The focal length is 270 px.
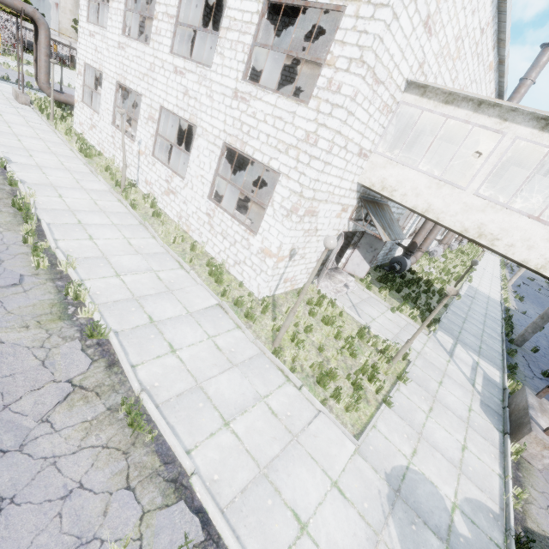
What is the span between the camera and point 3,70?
24.3 metres

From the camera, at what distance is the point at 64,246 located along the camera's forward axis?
25.4 ft

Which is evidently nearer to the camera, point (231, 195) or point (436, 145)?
point (436, 145)

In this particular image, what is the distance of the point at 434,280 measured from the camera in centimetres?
1967

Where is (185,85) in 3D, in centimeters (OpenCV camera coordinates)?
(-335, -714, 1036)

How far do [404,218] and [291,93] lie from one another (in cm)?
1125

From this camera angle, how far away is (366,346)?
942 centimetres

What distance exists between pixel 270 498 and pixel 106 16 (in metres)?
24.0

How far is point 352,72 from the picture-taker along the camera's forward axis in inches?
255

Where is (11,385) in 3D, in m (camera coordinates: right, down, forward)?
(-4.22, 1.78, 4.40)

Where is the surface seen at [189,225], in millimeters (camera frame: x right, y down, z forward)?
(-3517, -2033, 11312)

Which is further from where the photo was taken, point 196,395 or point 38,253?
point 38,253

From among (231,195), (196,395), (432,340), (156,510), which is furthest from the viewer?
(231,195)

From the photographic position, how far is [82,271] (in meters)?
7.19

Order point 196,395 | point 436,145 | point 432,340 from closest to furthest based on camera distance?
point 196,395 < point 432,340 < point 436,145

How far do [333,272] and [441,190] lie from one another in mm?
5965

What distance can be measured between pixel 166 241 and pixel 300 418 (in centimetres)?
758

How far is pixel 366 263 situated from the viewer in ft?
44.2

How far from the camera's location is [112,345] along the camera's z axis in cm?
568

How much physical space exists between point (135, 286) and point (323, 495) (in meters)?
6.42

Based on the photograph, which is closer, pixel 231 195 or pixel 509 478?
pixel 509 478

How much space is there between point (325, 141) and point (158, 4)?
32.7 ft

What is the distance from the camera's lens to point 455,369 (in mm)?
10531
